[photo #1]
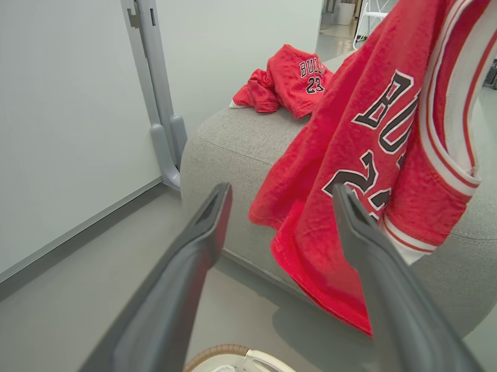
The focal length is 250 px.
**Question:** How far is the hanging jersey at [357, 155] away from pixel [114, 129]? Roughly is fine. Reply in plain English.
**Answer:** approx 57 cm

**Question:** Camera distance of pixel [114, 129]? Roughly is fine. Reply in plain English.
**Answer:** Approximately 61 cm.

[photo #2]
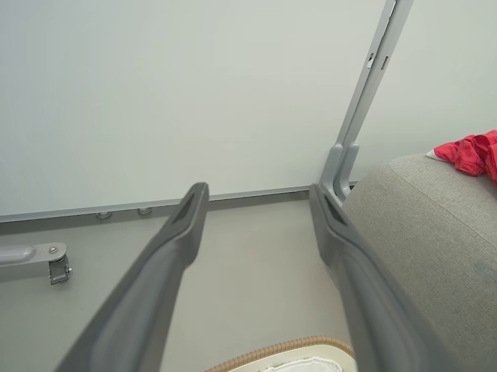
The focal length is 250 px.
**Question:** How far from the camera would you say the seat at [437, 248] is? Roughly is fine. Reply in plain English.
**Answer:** 39 cm or so.

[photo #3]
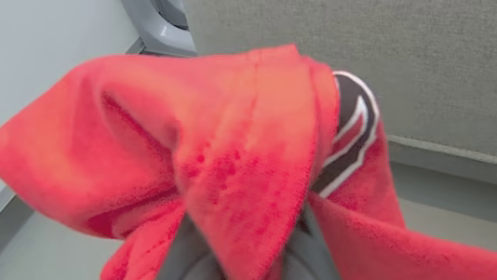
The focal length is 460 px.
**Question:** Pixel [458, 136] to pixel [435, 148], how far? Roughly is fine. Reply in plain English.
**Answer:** Around 3 cm, point to point.

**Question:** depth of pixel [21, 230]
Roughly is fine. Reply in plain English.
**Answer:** Estimated at 61 cm.

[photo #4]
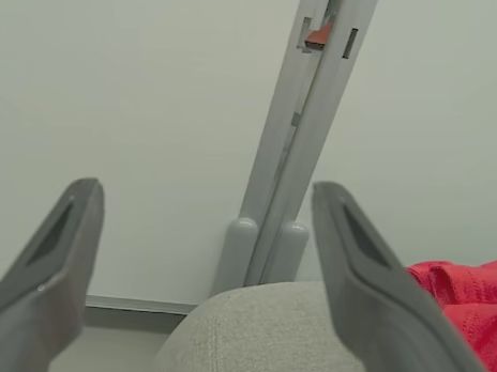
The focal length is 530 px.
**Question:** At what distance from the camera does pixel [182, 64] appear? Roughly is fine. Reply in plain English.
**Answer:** 57 cm from the camera.

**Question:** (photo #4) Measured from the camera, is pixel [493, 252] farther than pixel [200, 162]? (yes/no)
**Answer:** yes

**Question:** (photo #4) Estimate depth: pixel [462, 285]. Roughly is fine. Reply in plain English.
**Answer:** Somewhere near 33 cm.

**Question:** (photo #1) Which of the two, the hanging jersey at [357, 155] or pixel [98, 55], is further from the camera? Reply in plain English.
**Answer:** The farther one is pixel [98, 55].

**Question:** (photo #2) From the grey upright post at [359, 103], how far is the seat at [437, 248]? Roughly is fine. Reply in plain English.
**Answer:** Roughly 47 cm.

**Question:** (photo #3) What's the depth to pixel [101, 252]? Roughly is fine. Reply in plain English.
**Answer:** About 56 cm from the camera.

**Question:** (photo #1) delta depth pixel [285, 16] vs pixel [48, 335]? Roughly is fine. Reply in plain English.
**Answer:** Roughly 47 cm farther from the camera.

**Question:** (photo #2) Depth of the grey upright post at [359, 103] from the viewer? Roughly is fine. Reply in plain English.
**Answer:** Looks like 72 cm.

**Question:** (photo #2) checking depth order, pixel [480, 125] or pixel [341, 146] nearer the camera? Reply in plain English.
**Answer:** Pretty sure it's pixel [341, 146].

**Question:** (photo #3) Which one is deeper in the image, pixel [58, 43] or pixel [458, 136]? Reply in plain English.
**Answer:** Pixel [58, 43] is the more distant one.

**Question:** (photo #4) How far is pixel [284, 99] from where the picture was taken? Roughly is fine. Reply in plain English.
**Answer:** That's 62 cm.

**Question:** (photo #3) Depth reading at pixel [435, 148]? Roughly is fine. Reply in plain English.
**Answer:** I'd estimate 41 cm.

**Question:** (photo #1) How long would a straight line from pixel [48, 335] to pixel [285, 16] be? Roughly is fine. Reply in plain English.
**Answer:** Approximately 121 cm.

